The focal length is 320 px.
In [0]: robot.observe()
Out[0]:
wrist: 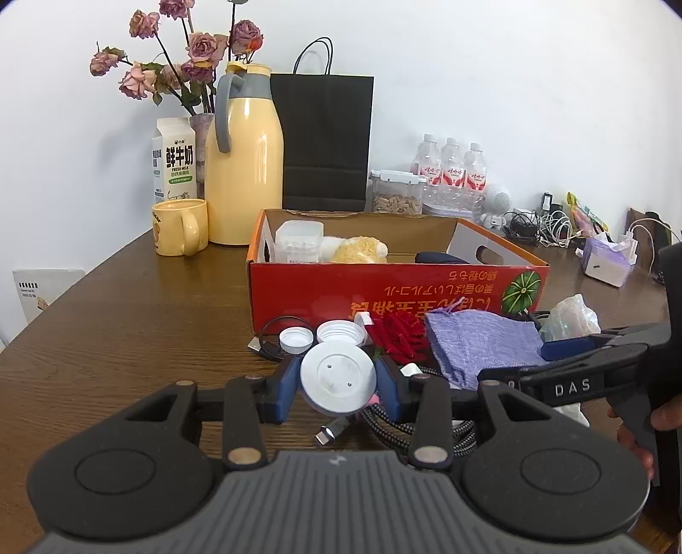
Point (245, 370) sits 24cm from the camera.
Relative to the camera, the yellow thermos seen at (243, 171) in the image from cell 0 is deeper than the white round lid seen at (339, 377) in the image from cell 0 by 33cm.
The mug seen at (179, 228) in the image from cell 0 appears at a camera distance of 43cm.
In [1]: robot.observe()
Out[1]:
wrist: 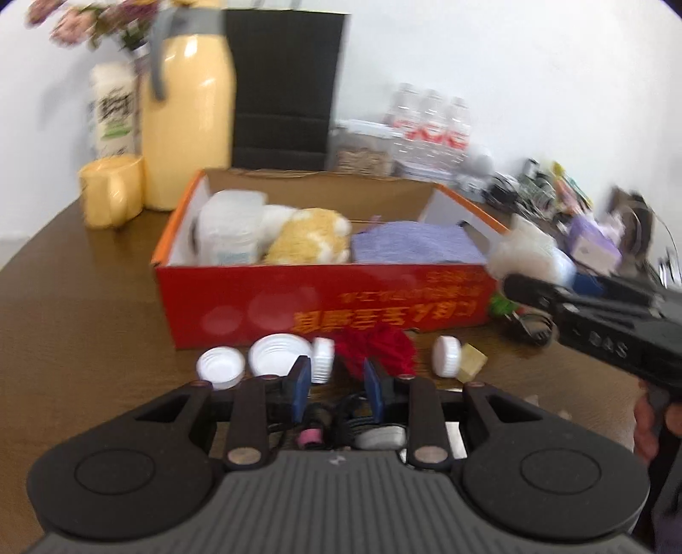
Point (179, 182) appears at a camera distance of 38cm.
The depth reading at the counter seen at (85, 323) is 20cm.
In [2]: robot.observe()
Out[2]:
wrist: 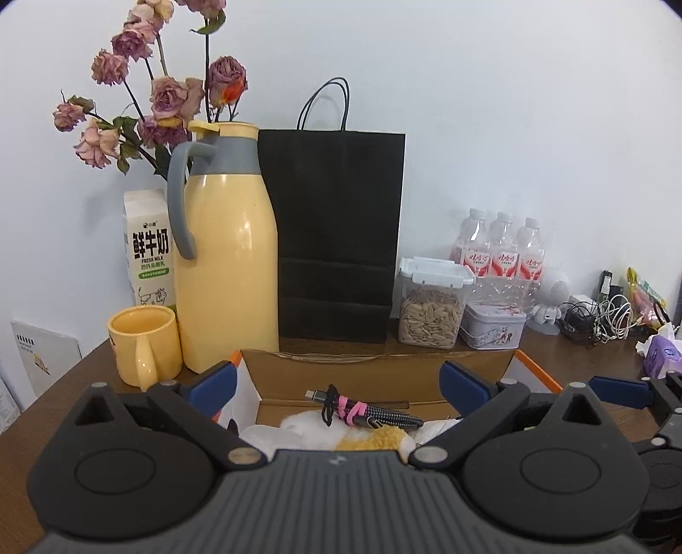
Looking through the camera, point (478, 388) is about 10cm away.
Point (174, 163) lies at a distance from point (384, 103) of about 40cm.
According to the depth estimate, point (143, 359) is 29cm from the camera.
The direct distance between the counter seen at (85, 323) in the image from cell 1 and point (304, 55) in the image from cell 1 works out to 49cm.
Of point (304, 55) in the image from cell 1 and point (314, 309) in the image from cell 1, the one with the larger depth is point (304, 55) in the image from cell 1.
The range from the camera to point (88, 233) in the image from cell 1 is 32cm.
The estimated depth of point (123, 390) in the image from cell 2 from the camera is 31cm.
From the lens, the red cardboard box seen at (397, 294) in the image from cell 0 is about 29cm away.
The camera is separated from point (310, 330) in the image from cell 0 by 28cm.
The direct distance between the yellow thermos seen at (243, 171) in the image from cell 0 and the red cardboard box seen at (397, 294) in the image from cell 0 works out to 33cm.
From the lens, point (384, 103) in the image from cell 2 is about 51cm away.
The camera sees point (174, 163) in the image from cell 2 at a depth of 27cm.
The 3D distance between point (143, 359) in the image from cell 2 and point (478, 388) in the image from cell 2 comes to 32cm.
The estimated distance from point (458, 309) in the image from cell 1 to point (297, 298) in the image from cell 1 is 14cm.
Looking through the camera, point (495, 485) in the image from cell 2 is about 5cm away.
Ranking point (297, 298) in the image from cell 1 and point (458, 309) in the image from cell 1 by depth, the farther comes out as point (458, 309) in the image from cell 1.
